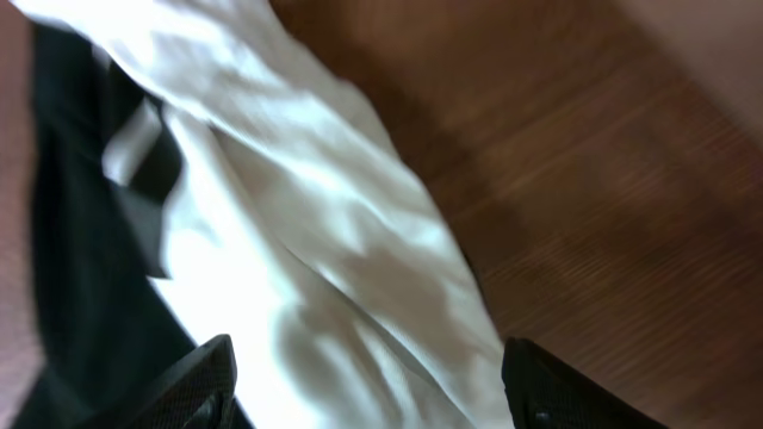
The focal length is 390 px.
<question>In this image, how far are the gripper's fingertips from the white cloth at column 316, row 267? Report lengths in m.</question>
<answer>0.037</answer>
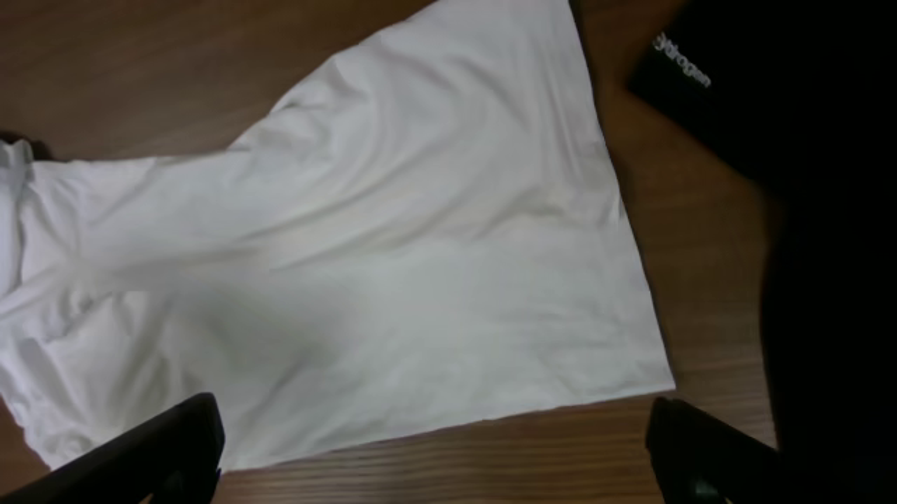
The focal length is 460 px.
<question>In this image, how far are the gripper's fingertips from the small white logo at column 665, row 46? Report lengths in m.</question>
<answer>0.303</answer>
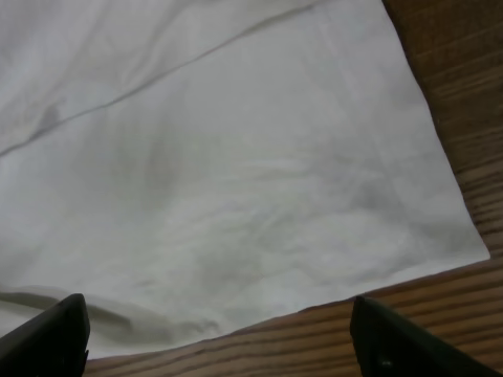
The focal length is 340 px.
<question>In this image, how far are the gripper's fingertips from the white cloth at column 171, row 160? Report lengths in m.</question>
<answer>0.106</answer>
